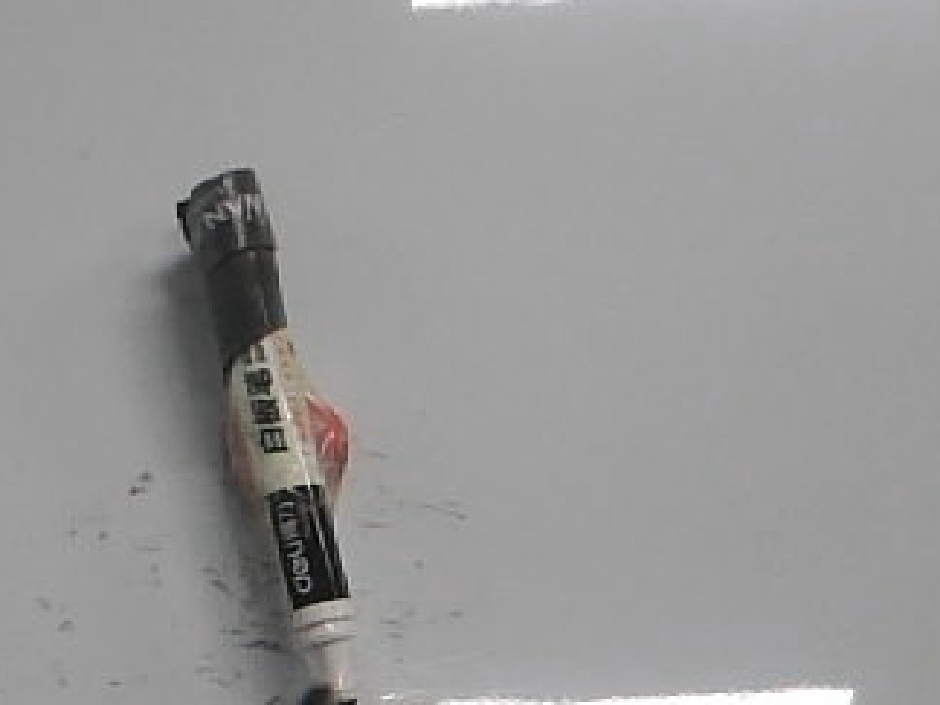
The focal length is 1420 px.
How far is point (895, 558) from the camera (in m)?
0.351
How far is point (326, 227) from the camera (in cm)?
36.7
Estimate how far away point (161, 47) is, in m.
0.375
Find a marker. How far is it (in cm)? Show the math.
Pixel: (291, 445)
Edge pixels: (213, 178), (350, 658)
Size in the image = sqrt((350 - 213)^2 + (658 - 178)^2) = 499 px
Actual size: about 11.8 cm
Depth = focal length * actual size / size in the image = 1420 * 11.8 / 499 = 33.6 cm
